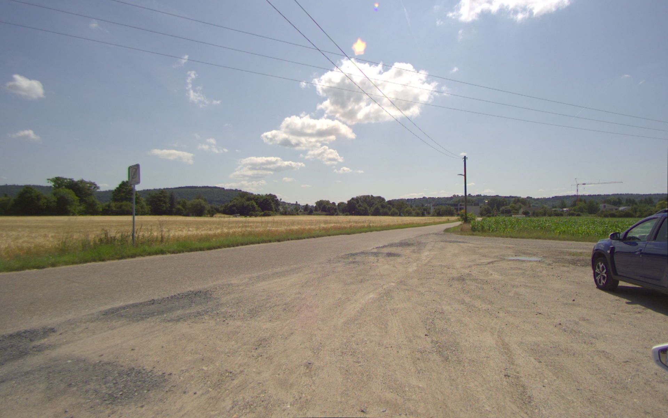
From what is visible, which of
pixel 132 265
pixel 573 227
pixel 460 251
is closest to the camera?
pixel 132 265

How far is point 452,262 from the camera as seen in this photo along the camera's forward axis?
1041 cm

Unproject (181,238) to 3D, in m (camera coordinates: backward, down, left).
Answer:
(-12.52, 0.95, 5.67)

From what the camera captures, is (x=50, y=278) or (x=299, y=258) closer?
(x=50, y=278)

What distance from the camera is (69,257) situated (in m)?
8.92

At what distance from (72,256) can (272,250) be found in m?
5.55

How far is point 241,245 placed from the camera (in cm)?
1342

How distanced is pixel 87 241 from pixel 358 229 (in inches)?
708

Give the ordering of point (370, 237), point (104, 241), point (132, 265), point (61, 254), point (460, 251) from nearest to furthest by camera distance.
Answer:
1. point (132, 265)
2. point (61, 254)
3. point (104, 241)
4. point (460, 251)
5. point (370, 237)

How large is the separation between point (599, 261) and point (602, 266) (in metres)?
0.25

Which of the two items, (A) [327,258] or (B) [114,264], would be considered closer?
(B) [114,264]

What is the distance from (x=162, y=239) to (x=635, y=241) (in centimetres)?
1412

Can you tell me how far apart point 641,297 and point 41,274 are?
11643 millimetres

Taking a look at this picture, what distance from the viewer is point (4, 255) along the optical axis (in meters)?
8.87

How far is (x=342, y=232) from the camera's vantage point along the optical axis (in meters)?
22.1

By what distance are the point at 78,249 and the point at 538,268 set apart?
42.3ft

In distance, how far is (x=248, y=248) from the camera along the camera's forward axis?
12.4 meters

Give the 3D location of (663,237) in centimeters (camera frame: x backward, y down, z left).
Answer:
(-546, 40, -521)

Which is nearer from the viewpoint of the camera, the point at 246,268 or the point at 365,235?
the point at 246,268

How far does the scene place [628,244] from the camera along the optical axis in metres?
6.37

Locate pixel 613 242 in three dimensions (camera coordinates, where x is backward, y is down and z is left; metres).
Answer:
(-6.86, 0.60, -5.54)

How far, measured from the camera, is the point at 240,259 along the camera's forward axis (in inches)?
388

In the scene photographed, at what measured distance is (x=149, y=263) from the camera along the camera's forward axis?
28.5 feet
